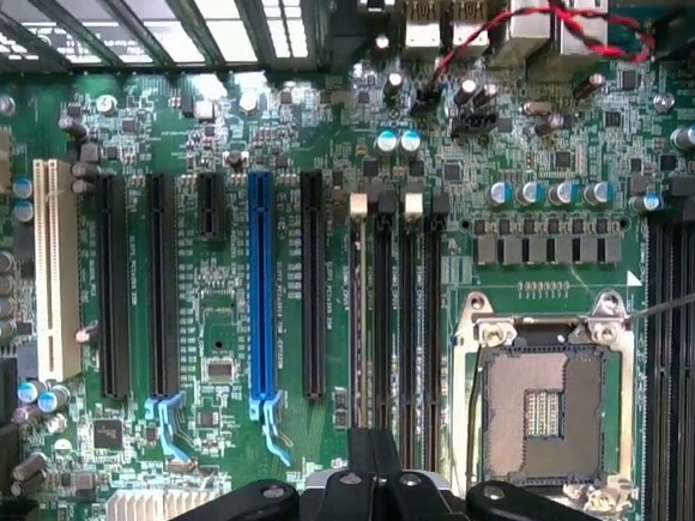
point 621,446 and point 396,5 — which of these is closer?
point 396,5

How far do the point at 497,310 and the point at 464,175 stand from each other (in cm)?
5.8

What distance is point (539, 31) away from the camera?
169 millimetres

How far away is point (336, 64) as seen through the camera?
19.5 centimetres

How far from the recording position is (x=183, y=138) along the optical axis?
0.193 meters

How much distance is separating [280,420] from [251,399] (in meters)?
0.019

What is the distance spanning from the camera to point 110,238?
7.27 inches

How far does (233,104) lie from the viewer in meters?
0.194

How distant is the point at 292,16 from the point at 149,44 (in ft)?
0.193

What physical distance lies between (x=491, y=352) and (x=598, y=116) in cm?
10.8

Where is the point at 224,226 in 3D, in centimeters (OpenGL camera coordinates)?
(-5.0, 1.4, -19.2)

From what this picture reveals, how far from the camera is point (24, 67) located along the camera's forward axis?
184 millimetres

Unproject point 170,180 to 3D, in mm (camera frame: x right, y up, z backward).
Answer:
(-71, 32, -188)

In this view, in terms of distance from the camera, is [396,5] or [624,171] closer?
[396,5]

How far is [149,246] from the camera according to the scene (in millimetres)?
187

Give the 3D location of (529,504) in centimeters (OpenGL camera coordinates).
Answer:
(3.4, -4.6, -8.9)

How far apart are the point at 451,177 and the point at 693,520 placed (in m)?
0.178

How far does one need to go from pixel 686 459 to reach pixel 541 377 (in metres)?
0.072

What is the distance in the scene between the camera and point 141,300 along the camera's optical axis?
19.4 cm

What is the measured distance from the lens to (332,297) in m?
0.197
